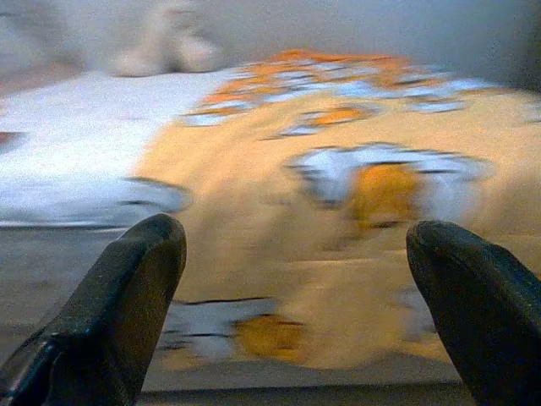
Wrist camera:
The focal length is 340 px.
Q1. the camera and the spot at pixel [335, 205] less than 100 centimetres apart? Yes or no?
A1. yes

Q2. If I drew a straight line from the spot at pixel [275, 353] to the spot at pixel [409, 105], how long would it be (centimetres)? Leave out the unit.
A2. 60.0

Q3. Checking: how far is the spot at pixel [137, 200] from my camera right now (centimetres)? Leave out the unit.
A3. 55.3

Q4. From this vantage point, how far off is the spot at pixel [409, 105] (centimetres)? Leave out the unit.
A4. 77.1

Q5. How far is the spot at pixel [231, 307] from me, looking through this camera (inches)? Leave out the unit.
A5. 23.1

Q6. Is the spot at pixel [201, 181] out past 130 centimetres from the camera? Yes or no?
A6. no

